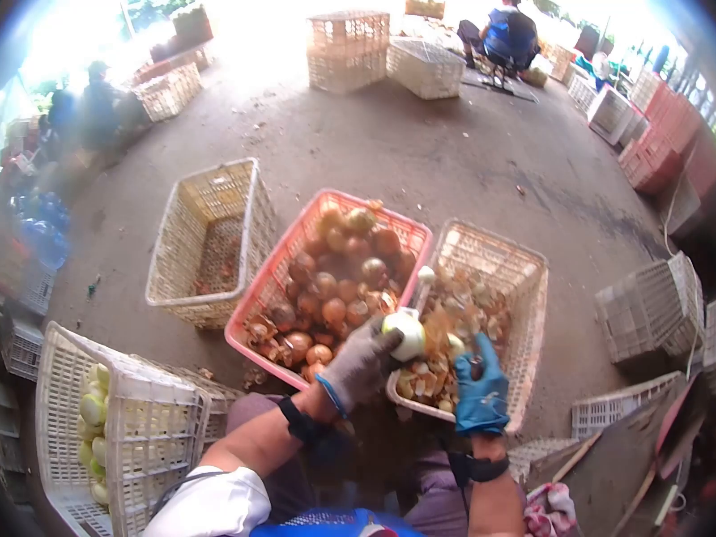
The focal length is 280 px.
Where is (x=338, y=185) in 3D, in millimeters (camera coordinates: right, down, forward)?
(-82, -357, 1144)

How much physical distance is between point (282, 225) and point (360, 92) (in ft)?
3.516

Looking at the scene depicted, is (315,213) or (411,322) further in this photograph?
(315,213)

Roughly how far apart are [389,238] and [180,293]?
0.724 meters

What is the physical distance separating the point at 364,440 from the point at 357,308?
0.417m

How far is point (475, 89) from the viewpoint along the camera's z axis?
5.425 feet

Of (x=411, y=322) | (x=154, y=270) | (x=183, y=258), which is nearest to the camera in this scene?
(x=411, y=322)

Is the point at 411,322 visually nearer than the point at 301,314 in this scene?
Yes

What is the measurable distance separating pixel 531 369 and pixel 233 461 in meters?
0.660

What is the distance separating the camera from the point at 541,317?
2.020 ft

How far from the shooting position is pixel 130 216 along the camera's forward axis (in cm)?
114.4

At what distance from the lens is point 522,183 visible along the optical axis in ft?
3.941

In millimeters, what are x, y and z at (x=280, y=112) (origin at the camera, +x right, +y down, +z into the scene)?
(-471, -955, 1434)

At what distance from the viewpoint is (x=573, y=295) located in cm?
92.1

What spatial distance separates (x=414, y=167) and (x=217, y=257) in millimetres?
945

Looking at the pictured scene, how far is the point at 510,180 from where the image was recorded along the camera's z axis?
1196mm

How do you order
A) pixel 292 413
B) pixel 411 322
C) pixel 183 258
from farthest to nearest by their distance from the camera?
pixel 183 258 > pixel 411 322 > pixel 292 413

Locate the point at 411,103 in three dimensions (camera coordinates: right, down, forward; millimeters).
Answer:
(331, -1029, 1469)

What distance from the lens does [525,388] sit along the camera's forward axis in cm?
54.5

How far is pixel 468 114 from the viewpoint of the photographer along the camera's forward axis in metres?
1.466

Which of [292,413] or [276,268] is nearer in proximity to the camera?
[292,413]

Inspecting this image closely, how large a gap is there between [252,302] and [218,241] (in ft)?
1.665

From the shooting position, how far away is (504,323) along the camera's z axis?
2.608 feet
